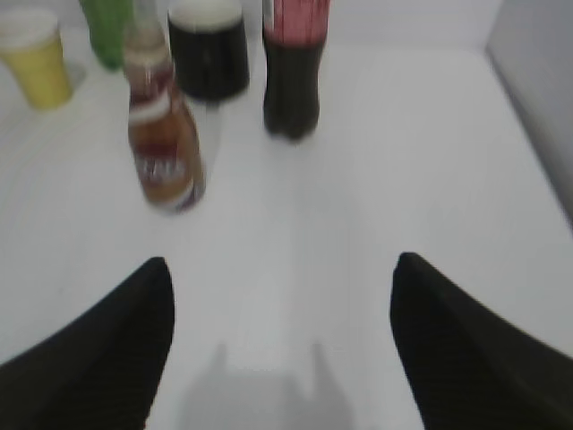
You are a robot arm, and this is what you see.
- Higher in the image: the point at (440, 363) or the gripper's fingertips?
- The gripper's fingertips.
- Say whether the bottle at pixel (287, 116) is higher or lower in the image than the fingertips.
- Higher.
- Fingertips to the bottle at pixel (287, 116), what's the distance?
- 348 mm.
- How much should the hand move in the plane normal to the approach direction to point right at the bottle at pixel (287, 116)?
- Right by 10 mm, down by 37 mm.
